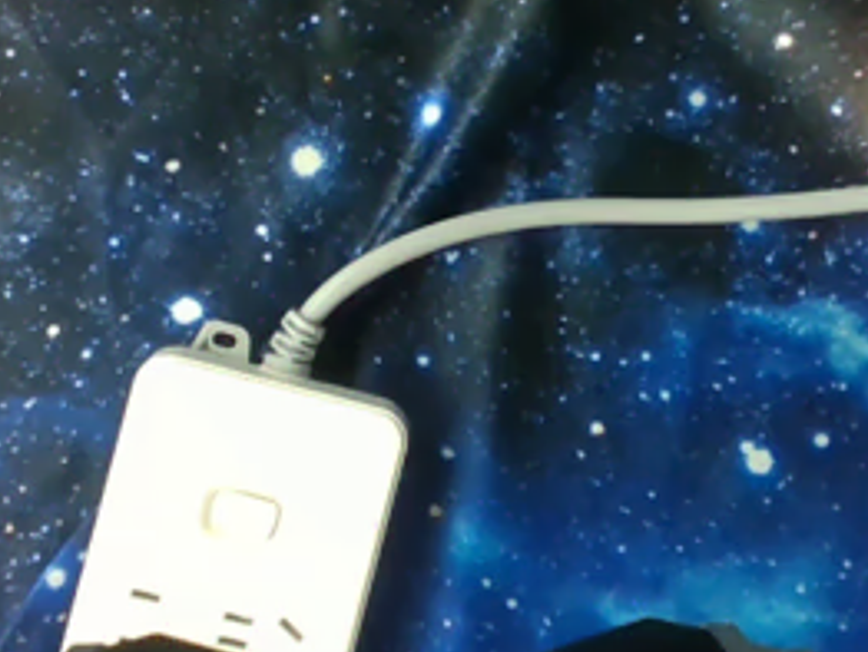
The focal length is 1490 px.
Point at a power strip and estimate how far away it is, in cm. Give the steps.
Location: (263, 455)
Opposite edges: (106, 475), (378, 546)
Span in the image = √((378 − 106)² + (546 − 475)²) = 281 px
Real span ≈ 7.4 cm
Depth = focal length × real span / span in the image = 1490 × 7.4 / 281 = 39.2 cm
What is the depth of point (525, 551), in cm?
41.8
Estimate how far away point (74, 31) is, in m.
0.418
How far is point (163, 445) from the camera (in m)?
0.392
